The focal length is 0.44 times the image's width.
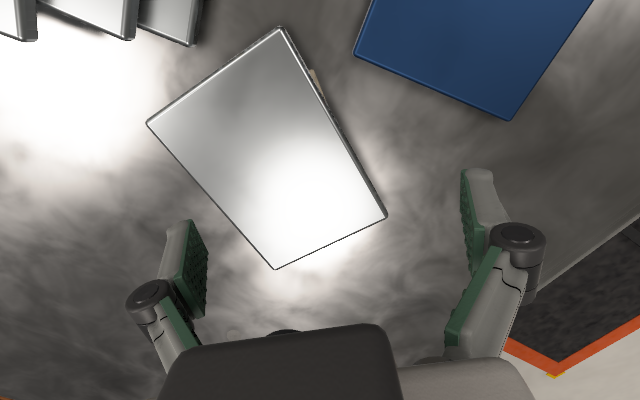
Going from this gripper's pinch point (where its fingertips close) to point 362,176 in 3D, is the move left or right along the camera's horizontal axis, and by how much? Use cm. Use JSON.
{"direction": "right", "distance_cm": 3.2}

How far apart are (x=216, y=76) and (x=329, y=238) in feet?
0.517

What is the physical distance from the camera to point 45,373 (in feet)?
1.298

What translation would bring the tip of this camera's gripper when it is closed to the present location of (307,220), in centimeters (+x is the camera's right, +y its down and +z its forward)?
(-1.4, 1.0, 10.0)

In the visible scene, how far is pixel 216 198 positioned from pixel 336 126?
0.380ft

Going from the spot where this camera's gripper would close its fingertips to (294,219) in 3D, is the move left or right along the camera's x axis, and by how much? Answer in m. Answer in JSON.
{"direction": "left", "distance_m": 0.025}

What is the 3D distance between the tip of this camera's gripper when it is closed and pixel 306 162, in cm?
8.4

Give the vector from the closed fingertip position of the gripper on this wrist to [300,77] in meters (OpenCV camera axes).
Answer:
(-0.016, -0.091, 0.044)

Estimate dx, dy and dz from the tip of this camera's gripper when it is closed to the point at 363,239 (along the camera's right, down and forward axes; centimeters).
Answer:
(4.0, 3.1, 13.0)

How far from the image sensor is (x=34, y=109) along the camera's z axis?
228mm

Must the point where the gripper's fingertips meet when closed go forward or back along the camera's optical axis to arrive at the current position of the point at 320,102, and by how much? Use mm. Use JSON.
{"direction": "forward", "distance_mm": 52}

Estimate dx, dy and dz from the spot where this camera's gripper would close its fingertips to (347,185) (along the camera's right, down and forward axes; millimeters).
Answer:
(20, -19, 84)

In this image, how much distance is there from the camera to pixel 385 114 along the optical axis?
23.0 cm

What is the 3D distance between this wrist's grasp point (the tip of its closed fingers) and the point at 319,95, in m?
0.096

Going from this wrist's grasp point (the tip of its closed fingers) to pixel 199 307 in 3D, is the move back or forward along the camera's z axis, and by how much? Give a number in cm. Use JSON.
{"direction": "back", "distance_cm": 3.3}

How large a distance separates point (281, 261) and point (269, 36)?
187 mm

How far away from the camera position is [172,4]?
0.605ft

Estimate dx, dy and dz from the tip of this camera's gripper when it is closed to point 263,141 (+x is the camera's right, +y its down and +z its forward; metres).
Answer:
(-0.045, -0.052, 0.066)

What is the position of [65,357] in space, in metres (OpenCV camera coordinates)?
(-0.325, 0.201, 0.379)

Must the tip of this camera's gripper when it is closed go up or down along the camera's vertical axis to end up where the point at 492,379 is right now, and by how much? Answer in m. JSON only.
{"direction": "down", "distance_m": 0.023}
